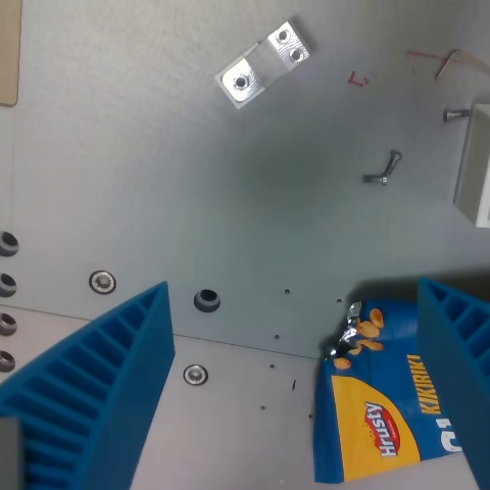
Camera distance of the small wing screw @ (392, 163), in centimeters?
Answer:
38.6 cm
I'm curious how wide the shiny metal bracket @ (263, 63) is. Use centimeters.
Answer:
2.1 cm
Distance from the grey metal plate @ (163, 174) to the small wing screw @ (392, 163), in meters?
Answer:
0.144 m
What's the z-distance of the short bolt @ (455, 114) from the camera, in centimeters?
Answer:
37.6 cm
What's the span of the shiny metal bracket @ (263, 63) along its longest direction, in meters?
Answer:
0.053 m
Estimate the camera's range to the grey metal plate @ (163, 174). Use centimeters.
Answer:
39.1 cm
